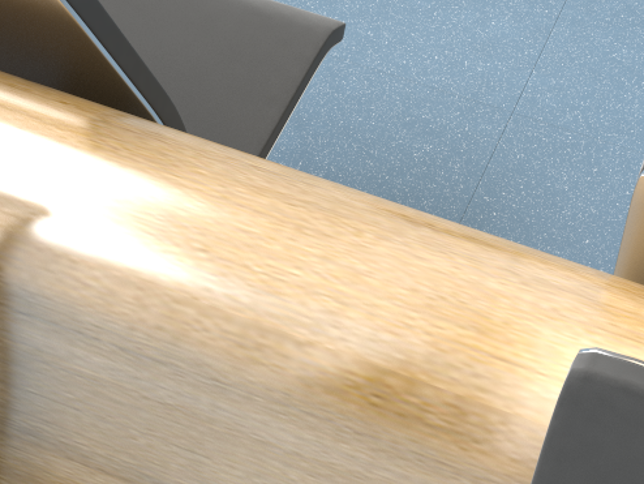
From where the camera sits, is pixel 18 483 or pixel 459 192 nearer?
pixel 18 483

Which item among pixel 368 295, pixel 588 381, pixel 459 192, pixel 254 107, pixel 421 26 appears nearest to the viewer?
pixel 588 381

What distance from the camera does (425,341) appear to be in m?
0.83

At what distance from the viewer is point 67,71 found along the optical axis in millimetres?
1124

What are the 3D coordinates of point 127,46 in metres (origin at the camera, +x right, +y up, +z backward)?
(-0.17, 0.18, -1.06)

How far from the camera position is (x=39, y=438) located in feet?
3.28

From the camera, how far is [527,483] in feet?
2.68

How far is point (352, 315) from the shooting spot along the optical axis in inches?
33.3

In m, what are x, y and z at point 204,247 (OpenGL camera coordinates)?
(-0.09, 0.00, -0.88)

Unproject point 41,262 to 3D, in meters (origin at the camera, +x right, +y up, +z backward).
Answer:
(-0.21, -0.02, -0.91)

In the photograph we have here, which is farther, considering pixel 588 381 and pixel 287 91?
pixel 287 91

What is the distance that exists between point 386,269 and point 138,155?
223mm

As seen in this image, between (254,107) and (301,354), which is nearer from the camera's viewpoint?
(301,354)

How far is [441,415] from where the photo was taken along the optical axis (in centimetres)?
82

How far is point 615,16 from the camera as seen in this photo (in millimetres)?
2197

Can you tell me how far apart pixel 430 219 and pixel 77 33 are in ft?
1.12

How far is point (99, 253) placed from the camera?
898 millimetres

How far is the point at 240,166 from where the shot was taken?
94cm

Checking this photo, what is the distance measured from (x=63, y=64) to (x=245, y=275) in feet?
1.17

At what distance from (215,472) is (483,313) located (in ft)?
0.85

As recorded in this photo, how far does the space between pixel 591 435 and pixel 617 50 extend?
1.57 metres

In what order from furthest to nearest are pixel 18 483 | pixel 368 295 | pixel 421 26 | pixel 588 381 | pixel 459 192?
pixel 421 26, pixel 459 192, pixel 18 483, pixel 368 295, pixel 588 381

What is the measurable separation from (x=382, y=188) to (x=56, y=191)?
107 cm
